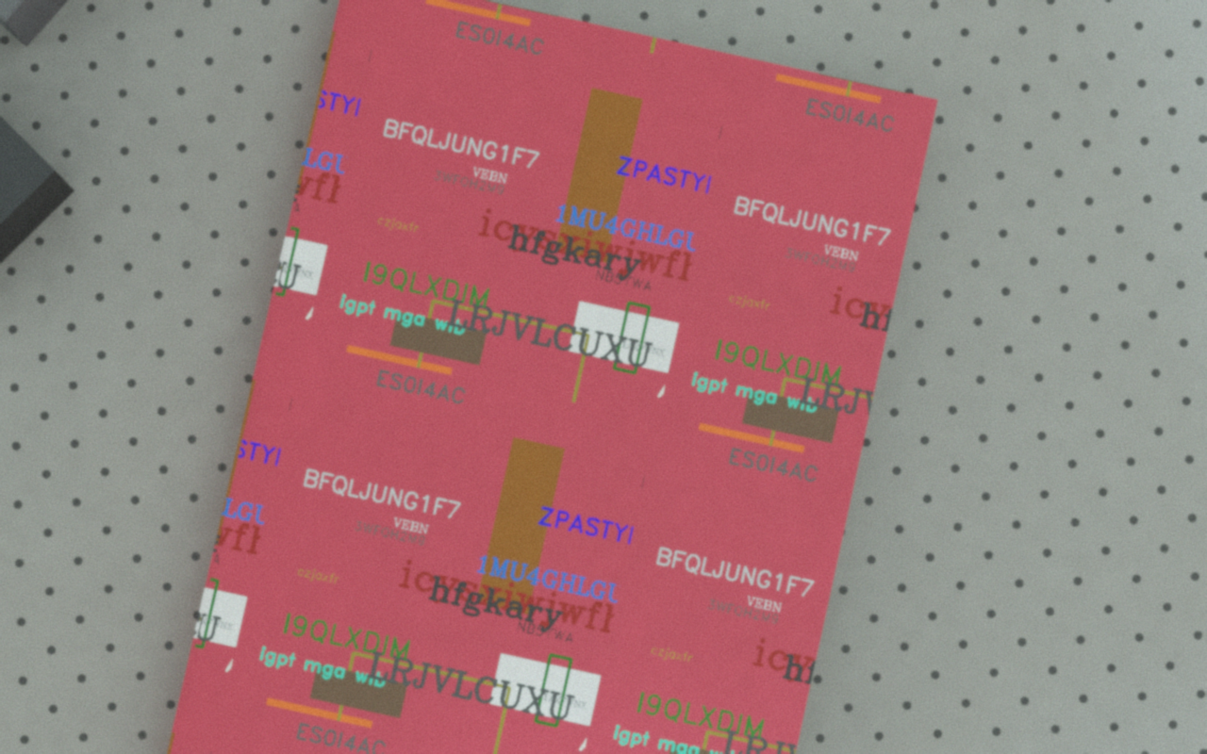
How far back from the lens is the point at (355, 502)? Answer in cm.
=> 118.5 cm
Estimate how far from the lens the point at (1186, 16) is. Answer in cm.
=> 121.8 cm
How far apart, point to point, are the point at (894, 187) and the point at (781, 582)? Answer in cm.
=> 11.1 cm
